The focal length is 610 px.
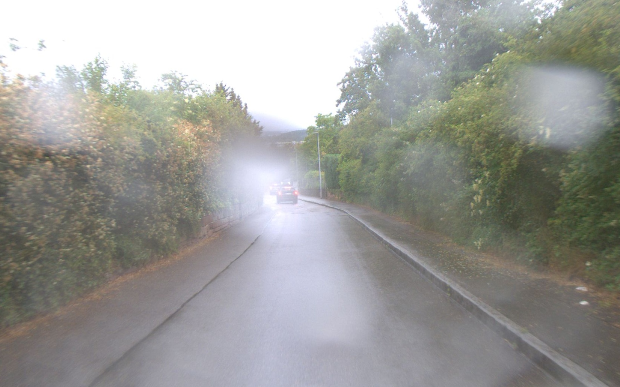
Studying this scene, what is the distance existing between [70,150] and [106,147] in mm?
1411

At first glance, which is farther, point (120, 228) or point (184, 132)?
point (184, 132)

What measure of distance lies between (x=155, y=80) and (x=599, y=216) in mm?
14386

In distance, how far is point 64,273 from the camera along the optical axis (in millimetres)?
7737

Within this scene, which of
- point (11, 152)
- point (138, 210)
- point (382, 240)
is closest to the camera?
point (11, 152)

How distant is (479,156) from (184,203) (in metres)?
7.04

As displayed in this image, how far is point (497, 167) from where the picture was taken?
962 cm

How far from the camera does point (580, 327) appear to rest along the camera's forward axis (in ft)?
19.9

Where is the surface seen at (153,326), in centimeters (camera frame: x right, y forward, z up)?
(-183, 717, -148)

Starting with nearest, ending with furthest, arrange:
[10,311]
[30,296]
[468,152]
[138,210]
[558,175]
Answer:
[10,311] < [30,296] < [558,175] < [468,152] < [138,210]

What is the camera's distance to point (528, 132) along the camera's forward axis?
854cm

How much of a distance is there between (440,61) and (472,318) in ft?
51.9

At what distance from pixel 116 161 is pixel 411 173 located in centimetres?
1143

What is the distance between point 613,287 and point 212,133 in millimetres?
11578

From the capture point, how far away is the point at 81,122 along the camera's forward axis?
25.9ft

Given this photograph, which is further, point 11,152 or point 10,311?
point 10,311

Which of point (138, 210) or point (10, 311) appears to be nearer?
point (10, 311)

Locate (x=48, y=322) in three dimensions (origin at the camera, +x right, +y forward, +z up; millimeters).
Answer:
(-3068, 7247, -1440)

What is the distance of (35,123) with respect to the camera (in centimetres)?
618

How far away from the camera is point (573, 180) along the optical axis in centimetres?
750

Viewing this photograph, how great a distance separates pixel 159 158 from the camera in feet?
36.3

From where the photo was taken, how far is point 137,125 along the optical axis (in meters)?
9.12

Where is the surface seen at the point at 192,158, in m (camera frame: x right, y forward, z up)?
(-2.54, 13.27, 0.72)
